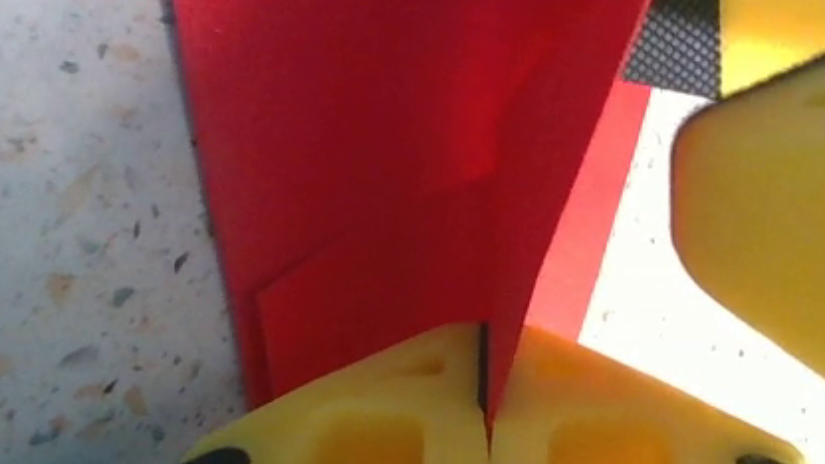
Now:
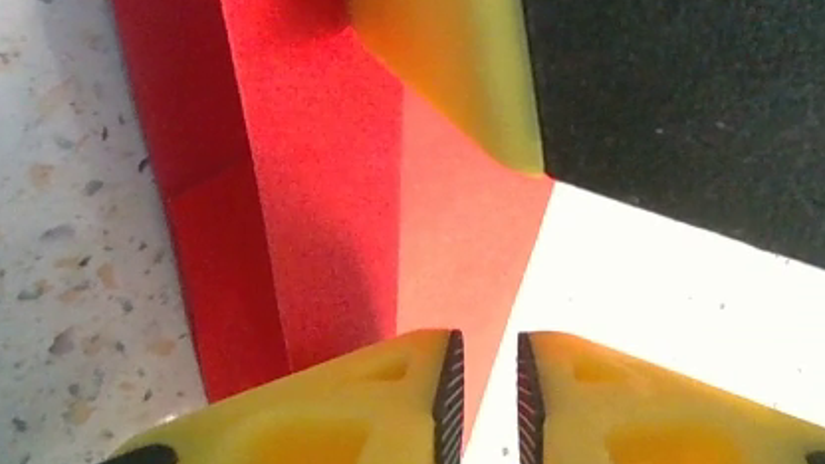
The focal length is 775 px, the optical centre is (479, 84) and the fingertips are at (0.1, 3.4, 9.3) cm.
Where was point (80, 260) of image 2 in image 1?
[105, 386]
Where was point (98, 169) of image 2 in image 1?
[127, 274]
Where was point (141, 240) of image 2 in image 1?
[176, 353]
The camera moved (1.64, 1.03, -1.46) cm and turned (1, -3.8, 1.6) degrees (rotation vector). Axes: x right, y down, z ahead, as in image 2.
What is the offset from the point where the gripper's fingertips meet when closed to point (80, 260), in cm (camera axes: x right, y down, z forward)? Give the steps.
Same point in image 1: (105, 386)
Lens distortion: small
Without the rotation = (105, 386) rotated by (-1, 3.8, -1.6) degrees = (173, 402)
Parallax in y = 402 - 260 = 142 px
Pixels from centre = 402 - 84 = 318 px
Depth = (focal length * move down - pixels from centre * move ahead) / parallax = (775 * 1.03 - 318 * (-1.46)) / 142 = (798.25 - (-464.28)) / 142 = 1262.53 / 142 = 8.9 cm
Right of the camera = (x - centre x) * depth / focal length = (80 - 479) * 8.9 / 775 = -4.6 cm
Down from the camera = (y - centre y) * depth / focal length = (260 - 84) * 8.9 / 775 = 2.0 cm
Offset = (right, down, depth) - fingertips = (-4.6, 2.0, 8.9) - (0.1, 3.4, 9.3) = (-4.7, -1.4, -0.4) cm
Would closing now pinch that exact spot? maybe
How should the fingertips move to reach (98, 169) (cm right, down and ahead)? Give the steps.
Same point in image 1: (127, 274)
Lens distortion: small
Without the rotation = (127, 274) rotated by (-1, 3.8, -1.6) degrees = (191, 292)
Parallax in y = 292 - 169 = 123 px
Pixels from centre = 292 - 84 = 208 px
Depth = (focal length * move down - pixels from centre * move ahead) / parallax = (775 * 1.03 - 208 * (-1.46)) / 123 = (798.25 - (-303.68)) / 123 = 1101.93 / 123 = 9.0 cm
Right of the camera = (x - centre x) * depth / focal length = (98 - 479) * 9.0 / 775 = -4.4 cm
Down from the camera = (y - centre y) * depth / focal length = (169 - 84) * 9.0 / 775 = 1.0 cm
Offset = (right, down, depth) - fingertips = (-4.4, 1.0, 9.0) - (0.1, 3.4, 9.3) = (-4.5, -2.4, -0.3) cm
Would closing now pinch that exact spot? no
